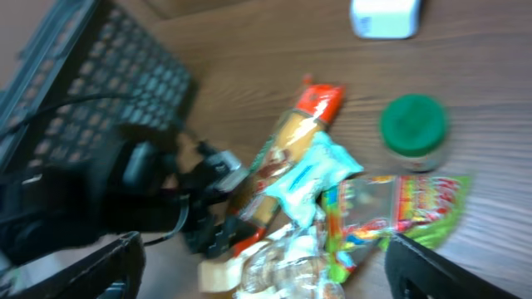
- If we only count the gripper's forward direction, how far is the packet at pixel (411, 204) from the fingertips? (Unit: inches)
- Close to 6.1 inches.
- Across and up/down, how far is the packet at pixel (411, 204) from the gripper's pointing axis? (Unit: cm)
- Shift 15.0 centimeters right and 9.6 centimeters down.
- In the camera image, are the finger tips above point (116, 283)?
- Yes.
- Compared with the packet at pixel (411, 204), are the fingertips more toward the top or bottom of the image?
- The fingertips are closer to the bottom edge than the packet at pixel (411, 204).
